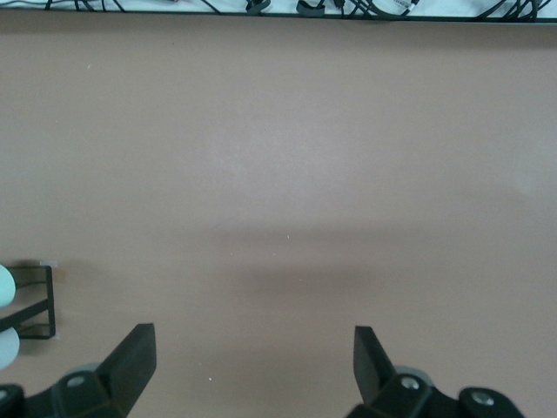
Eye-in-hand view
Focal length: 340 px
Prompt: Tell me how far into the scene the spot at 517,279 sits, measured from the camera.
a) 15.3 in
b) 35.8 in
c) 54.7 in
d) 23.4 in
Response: d) 23.4 in

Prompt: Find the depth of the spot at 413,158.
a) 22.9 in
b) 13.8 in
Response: a) 22.9 in

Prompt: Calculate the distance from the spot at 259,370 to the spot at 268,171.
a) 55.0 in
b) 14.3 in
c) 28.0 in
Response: b) 14.3 in

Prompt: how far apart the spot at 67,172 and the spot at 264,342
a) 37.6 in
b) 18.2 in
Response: b) 18.2 in

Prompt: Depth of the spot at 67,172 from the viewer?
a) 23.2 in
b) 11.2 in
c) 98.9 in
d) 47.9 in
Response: a) 23.2 in

